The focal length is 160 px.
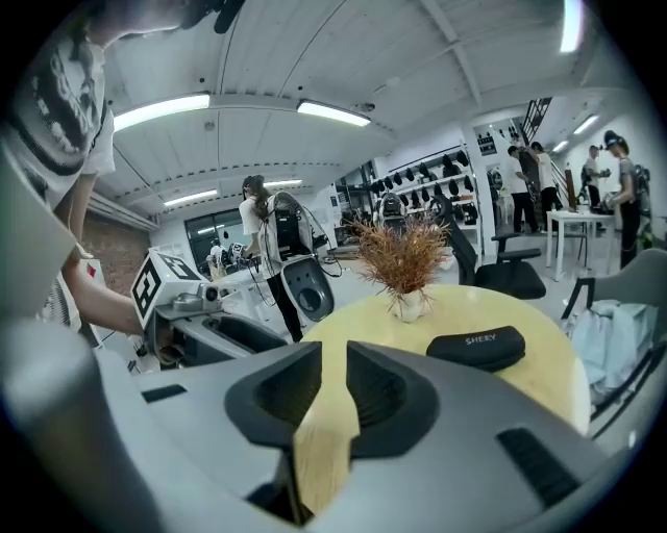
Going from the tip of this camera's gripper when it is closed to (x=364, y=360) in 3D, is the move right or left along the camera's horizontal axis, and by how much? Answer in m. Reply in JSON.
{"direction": "right", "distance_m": 0.026}

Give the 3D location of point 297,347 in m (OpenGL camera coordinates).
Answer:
(-0.024, -0.055, -0.096)

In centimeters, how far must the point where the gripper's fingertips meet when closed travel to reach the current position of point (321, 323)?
35.6

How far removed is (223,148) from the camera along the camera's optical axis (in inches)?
79.08

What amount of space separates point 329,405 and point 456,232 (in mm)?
1265

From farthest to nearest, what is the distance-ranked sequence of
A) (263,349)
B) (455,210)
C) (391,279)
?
(455,210) > (391,279) > (263,349)

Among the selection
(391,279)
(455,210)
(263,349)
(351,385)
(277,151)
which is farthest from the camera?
(277,151)

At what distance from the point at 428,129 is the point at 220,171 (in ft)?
14.765

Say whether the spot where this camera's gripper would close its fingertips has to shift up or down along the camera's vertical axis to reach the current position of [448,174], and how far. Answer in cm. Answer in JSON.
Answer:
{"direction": "up", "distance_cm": 152.0}

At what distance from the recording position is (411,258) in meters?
0.295

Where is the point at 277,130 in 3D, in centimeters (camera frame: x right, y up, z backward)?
(-92.5, 222.8, -207.7)

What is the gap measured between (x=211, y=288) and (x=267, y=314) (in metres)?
2.272

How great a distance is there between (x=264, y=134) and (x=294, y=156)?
3.779 ft

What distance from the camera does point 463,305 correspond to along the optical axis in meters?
0.331

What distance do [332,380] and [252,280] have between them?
3.833 ft

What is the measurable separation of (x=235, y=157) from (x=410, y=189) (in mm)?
3420

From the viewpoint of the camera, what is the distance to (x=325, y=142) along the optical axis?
9.265 ft

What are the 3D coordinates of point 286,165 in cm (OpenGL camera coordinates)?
(-116.8, 245.7, -344.2)

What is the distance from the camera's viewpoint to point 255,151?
248.3 centimetres

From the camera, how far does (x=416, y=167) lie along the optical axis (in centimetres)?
234.6

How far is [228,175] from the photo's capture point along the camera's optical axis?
2.765 m

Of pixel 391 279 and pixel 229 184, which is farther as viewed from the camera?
pixel 229 184

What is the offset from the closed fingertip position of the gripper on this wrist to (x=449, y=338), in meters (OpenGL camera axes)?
(0.192, -0.067, -0.096)

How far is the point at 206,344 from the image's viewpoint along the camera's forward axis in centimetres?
9.9

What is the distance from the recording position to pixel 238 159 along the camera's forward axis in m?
2.526

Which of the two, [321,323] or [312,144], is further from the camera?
[312,144]

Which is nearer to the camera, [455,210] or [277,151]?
[455,210]
